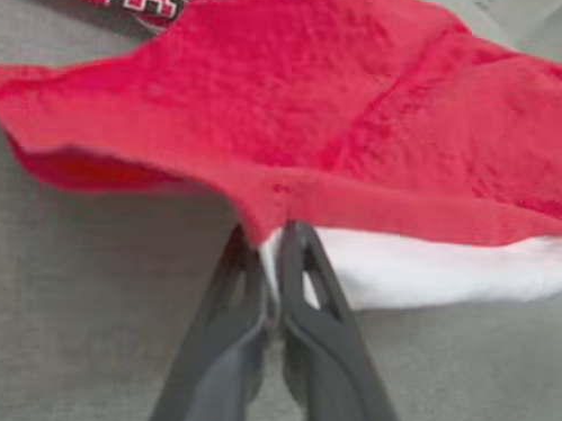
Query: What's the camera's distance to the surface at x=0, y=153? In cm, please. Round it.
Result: 17
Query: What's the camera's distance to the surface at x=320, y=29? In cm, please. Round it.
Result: 23
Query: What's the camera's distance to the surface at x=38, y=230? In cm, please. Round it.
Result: 17
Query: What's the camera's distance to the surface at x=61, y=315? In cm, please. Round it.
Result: 17
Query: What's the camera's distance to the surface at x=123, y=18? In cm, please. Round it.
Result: 24
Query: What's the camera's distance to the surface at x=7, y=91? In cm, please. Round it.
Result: 18
